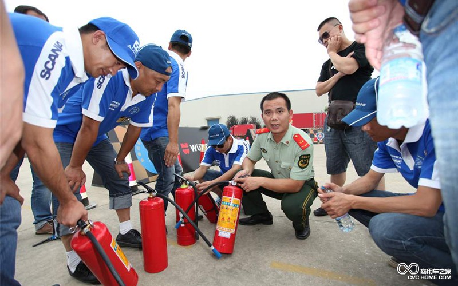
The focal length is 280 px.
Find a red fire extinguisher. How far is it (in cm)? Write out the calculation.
Location: (153, 234)
Edge pixels: (151, 194), (156, 272)
Span in pixels = sqrt((156 - 151)**2 + (272 - 194)**2) = 78 px
True span ~ 38.4 cm
Depth = focal length * true span / span in pixels = 280 * 38.4 / 78 = 137.8 cm
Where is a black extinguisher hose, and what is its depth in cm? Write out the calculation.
Location: (185, 215)
Edge pixels: (137, 181), (220, 253)
Span in pixels = sqrt((220 - 137)**2 + (253 - 181)**2) = 110 px
True span ~ 57.4 cm
Depth = focal length * true span / span in pixels = 280 * 57.4 / 110 = 146.1 cm
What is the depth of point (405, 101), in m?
0.624
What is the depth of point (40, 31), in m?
0.972
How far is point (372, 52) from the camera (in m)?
0.696
